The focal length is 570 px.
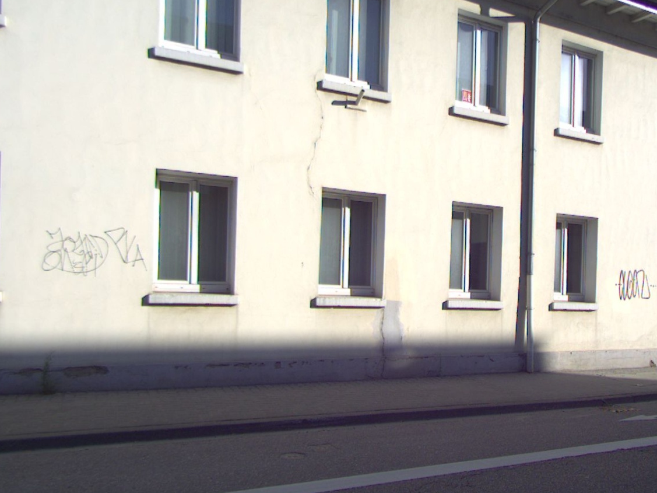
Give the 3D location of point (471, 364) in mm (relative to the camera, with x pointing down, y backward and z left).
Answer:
(1881, -9185, -2364)

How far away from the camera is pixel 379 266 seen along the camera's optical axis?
8.78m

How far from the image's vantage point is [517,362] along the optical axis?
31.1 feet

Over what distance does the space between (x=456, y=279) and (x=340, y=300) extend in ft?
7.58

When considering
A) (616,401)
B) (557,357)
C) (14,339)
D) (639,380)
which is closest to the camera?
(14,339)

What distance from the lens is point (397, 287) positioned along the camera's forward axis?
884 centimetres

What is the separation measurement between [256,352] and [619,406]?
5.11 meters

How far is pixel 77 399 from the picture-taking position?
280 inches

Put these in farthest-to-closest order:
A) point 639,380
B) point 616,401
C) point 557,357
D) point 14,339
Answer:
point 557,357, point 639,380, point 616,401, point 14,339

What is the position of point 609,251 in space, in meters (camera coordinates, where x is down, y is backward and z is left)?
(0.08, -10.41, -5.38)

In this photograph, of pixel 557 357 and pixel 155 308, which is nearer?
pixel 155 308

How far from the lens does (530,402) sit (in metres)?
7.28

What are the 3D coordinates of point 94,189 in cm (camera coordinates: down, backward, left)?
(-65, -754, 281)

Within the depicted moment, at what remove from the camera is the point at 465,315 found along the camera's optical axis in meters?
9.24

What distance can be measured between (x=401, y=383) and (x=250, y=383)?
2.17 m

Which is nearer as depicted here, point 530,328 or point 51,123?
point 51,123

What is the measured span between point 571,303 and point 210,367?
637 cm

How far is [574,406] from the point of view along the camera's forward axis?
7.46 meters

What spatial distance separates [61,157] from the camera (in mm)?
7439

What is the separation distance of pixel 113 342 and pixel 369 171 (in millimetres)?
4158

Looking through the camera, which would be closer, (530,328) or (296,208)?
(296,208)

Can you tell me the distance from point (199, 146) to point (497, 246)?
16.3ft

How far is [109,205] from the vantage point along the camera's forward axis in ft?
24.8
